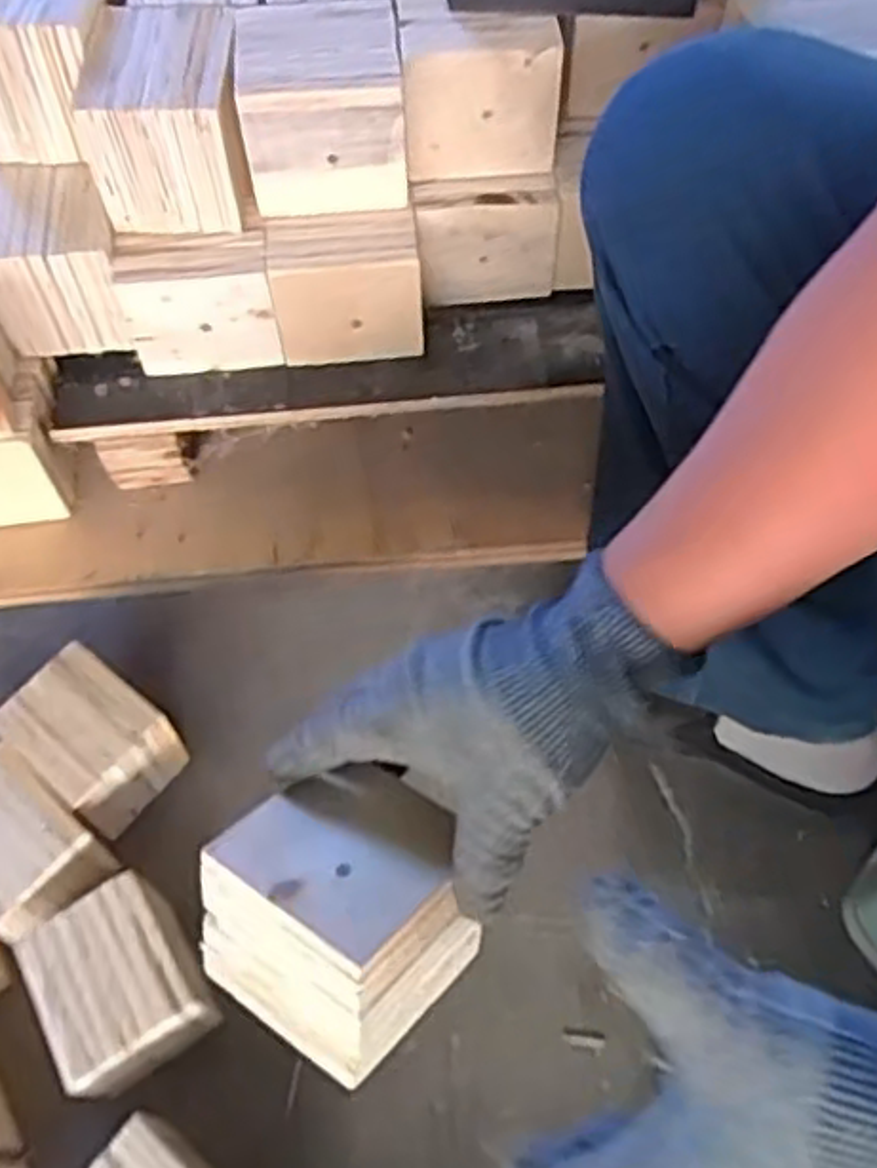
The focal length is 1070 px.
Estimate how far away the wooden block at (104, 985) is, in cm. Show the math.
Endpoints: (69, 904), (154, 1071)
Physical span ≈ 11.8 cm
Apparent span = sqrt((154 - 69)^2 + (1071 - 904)^2) = 187 px
Distance = focal length * physical span / apparent span = 1070 * 11.8 / 187 = 67.5 cm
